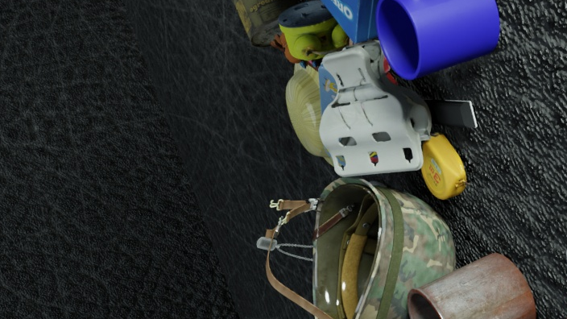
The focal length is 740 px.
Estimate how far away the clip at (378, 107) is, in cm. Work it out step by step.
Opposite edges: (374, 41), (374, 174)
Real size ≈ 14.8 cm
Size in pixels = 174 − 41 = 133 px
Depth = focal length × real size ÷ size in pixels = 740 × 14.8 ÷ 133 = 82.3 cm
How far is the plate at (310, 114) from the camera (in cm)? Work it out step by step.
Opposite edges: (298, 63), (313, 155)
Real size ≈ 14.6 cm
Size in pixels = √((313 − 298)² + (155 − 63)²) = 93 px
Depth = focal length × real size ÷ size in pixels = 740 × 14.6 ÷ 93 = 116.2 cm
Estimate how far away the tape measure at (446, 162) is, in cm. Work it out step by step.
Opposite edges: (430, 137), (458, 195)
Real size ≈ 7.0 cm
Size in pixels = √((458 − 430)² + (195 − 137)²) = 64 px
Depth = focal length × real size ÷ size in pixels = 740 × 7.0 ÷ 64 = 80.9 cm
